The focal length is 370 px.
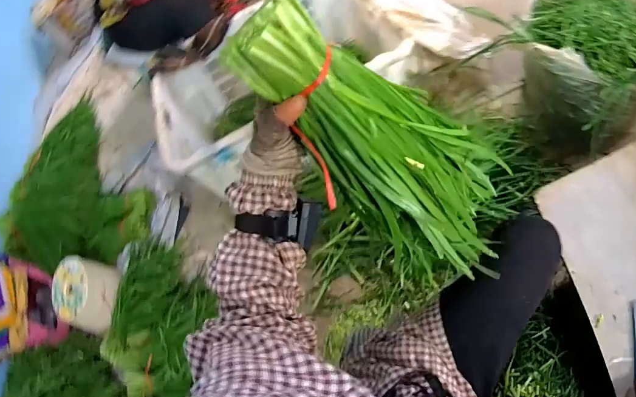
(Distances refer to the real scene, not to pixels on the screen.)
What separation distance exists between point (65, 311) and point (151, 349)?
1.078 feet

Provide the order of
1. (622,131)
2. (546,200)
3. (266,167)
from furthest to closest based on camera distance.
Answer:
(622,131), (546,200), (266,167)

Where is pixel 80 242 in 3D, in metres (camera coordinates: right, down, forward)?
(-0.868, 0.180, 1.154)

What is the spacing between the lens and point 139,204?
118.5 centimetres

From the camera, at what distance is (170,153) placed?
834 millimetres

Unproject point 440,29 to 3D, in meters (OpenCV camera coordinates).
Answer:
(0.379, -0.530, 1.038)

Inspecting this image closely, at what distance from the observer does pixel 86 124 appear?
1.53 meters

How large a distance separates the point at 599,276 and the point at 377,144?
0.55m

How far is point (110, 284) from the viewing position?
107.0cm

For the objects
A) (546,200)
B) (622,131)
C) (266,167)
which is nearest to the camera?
(266,167)

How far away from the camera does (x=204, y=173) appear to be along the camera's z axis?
88.5cm

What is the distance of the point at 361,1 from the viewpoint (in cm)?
97.7

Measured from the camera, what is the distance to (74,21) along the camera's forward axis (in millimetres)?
1904

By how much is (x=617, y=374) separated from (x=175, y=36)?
1.38m

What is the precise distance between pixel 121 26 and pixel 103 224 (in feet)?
2.35

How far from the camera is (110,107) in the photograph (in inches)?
61.67

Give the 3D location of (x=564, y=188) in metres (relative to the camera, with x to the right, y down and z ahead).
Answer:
(0.488, -0.011, 0.626)

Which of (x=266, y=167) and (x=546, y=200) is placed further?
(x=546, y=200)

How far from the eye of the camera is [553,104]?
918 millimetres

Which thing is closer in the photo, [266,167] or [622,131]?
[266,167]

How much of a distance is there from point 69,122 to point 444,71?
5.505 ft

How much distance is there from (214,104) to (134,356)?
0.88m
